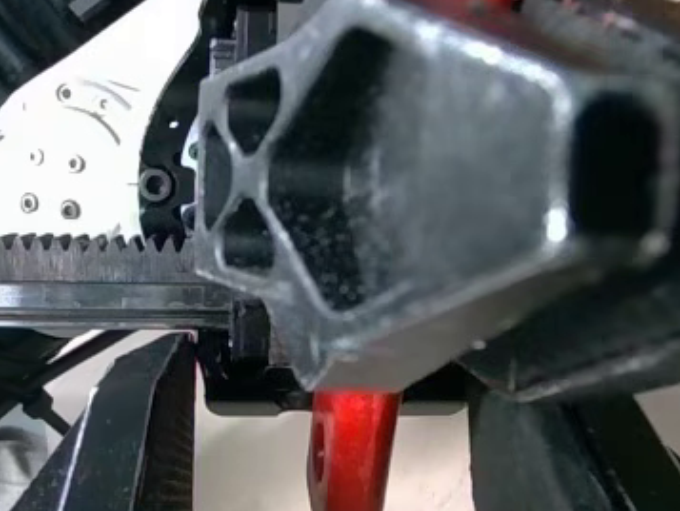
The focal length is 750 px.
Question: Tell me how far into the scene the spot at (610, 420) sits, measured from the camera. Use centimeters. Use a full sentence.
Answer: The distance between the lens and the spot at (610, 420) is 7.1 centimetres.

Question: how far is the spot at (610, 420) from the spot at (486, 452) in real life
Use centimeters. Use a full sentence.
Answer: The direct distance between the spot at (486, 452) and the spot at (610, 420) works out to 1.9 centimetres.

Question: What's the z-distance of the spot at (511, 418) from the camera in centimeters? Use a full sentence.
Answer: The spot at (511, 418) is at a depth of 7.6 centimetres.

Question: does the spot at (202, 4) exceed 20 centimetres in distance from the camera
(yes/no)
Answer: No.

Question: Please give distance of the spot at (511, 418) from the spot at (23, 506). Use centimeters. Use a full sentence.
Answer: The estimated distance from the spot at (23, 506) to the spot at (511, 418) is 4.8 centimetres.

